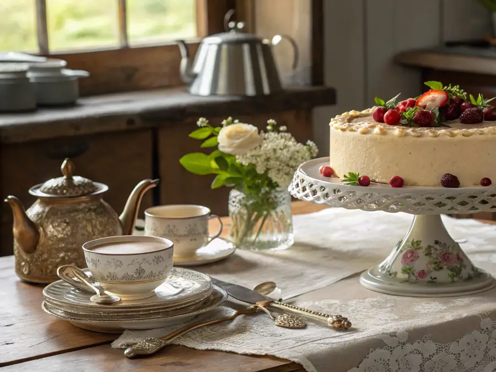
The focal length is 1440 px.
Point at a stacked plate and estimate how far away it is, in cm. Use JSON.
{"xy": [135, 312], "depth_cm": 152.7}
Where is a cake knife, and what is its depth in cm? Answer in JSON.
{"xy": [281, 306], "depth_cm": 159.0}
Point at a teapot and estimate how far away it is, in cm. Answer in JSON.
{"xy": [66, 223], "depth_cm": 167.9}
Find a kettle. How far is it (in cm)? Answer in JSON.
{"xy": [233, 63], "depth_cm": 258.7}
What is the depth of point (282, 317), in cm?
155.7
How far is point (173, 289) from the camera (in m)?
1.598
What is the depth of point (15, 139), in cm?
225.4
